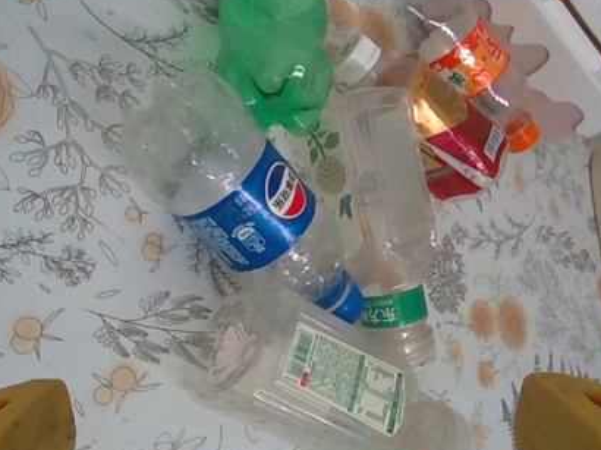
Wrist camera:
What's the camera depth reading for the white label at x=333, y=383? 262 mm
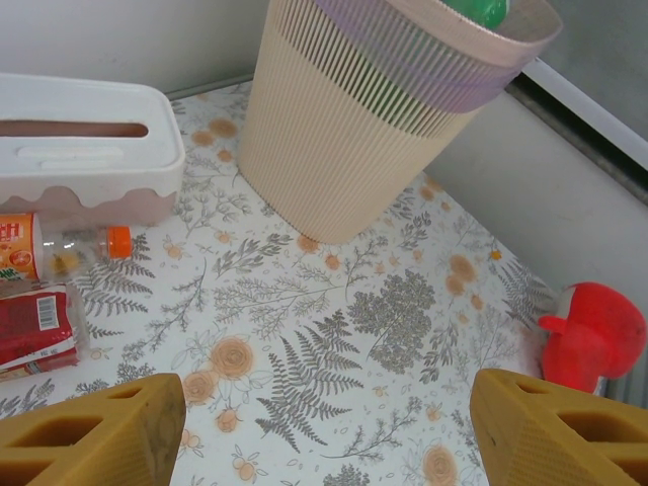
What's the camera depth reading for the orange cap at x=120, y=242? 361 mm
